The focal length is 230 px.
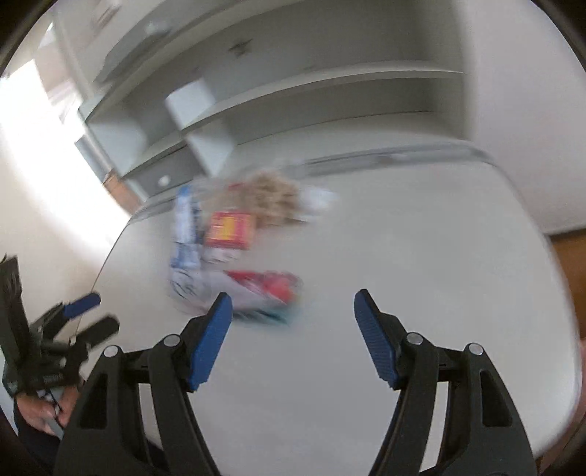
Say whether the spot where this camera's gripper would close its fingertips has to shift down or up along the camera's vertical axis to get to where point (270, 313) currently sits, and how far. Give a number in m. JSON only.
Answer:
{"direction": "down", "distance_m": 0.032}

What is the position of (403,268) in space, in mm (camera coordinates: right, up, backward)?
(99, -26, -189)

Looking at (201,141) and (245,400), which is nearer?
(245,400)

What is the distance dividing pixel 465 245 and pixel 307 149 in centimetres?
30.3

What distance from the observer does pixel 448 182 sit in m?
0.233

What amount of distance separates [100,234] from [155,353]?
156.5 cm

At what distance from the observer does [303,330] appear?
0.183 meters

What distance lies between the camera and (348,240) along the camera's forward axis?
0.751 ft

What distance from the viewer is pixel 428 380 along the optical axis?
0.051 m

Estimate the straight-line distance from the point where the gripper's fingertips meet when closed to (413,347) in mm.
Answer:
75

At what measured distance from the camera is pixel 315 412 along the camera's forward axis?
0.439 ft

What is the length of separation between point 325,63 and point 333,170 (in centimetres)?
24.7

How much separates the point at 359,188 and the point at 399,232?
88 mm

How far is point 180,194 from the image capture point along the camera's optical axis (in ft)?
0.819

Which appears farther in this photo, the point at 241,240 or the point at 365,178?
the point at 365,178

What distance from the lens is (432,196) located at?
228 mm

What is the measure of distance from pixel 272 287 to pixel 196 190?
211 millimetres

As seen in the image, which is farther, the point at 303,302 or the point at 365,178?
the point at 365,178

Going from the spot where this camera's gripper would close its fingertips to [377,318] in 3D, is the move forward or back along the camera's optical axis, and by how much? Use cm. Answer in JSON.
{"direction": "back", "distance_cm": 4.2}

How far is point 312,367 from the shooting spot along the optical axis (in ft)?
0.523

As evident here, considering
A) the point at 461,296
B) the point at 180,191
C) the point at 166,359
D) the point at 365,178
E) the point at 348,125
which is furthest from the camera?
the point at 348,125

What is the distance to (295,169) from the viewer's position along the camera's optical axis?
1.014 feet

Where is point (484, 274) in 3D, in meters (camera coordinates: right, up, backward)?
(0.176, -0.032, -0.151)

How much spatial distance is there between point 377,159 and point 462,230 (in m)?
0.170

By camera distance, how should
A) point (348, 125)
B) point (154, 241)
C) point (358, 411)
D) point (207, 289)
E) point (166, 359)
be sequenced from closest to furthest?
point (166, 359)
point (358, 411)
point (207, 289)
point (154, 241)
point (348, 125)

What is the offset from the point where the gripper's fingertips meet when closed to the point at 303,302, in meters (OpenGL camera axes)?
(0.007, -0.020, -0.071)

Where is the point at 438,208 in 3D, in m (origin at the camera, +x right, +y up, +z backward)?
(0.163, 0.036, -0.214)
